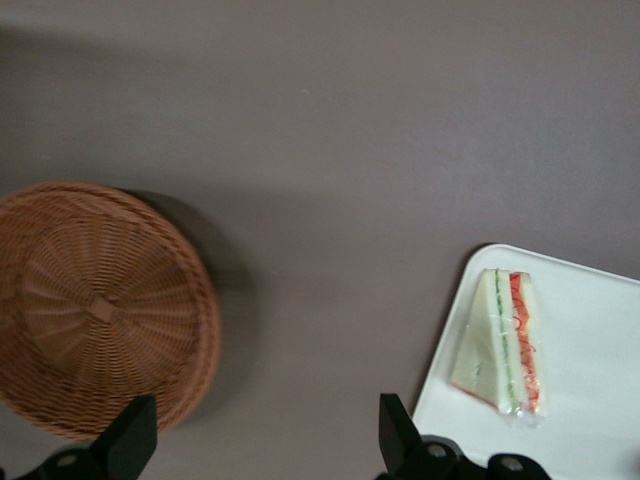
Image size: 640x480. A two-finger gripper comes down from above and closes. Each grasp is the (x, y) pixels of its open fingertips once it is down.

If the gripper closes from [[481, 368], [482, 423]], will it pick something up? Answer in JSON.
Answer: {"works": false, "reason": "misses"}

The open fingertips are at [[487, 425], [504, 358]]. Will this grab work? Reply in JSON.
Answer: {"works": false, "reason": "slips"}

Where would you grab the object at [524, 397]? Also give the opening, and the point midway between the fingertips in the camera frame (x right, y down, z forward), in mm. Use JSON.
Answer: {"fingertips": [[514, 420], [518, 371]], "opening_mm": 58, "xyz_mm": [209, 163, 416]}

